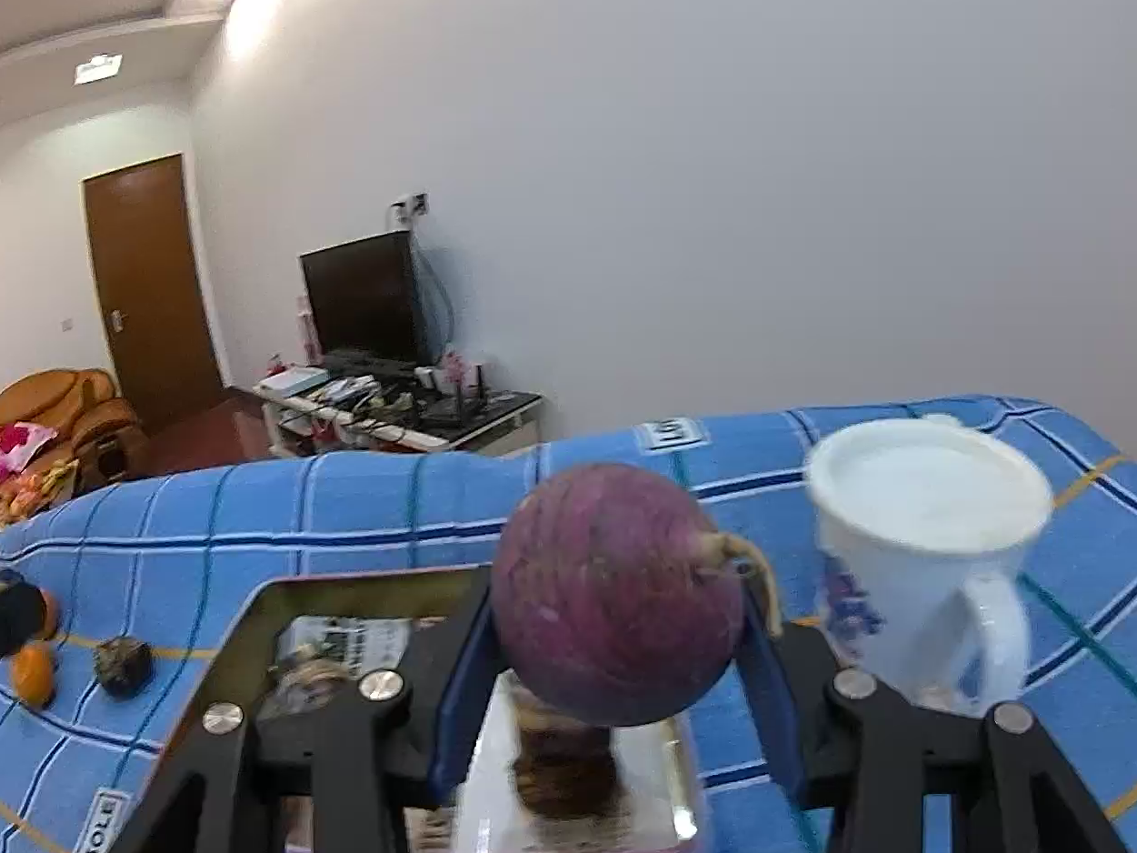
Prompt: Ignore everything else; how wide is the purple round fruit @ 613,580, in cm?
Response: Probably around 4.5 centimeters.

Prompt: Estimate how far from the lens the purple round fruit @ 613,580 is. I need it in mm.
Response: 85 millimeters from the camera.

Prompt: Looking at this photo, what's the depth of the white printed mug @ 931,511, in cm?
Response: Looks like 17.0 centimeters.

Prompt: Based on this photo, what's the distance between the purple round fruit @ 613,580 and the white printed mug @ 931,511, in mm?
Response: Around 139 millimeters.

